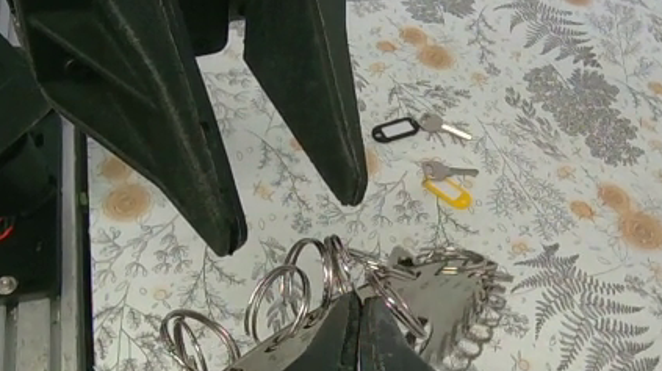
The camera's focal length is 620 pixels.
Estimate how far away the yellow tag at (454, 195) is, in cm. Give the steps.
True size: about 4.1 cm
Edges: (432, 180), (469, 206)
Size in the image = sqrt((469 - 432)^2 + (206 - 180)^2) = 45 px
Depth = focal length * true size / size in the image = 620 * 4.1 / 45 = 56.5 cm
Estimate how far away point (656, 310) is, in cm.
49.9
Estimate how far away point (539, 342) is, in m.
0.472
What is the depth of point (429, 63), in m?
0.653
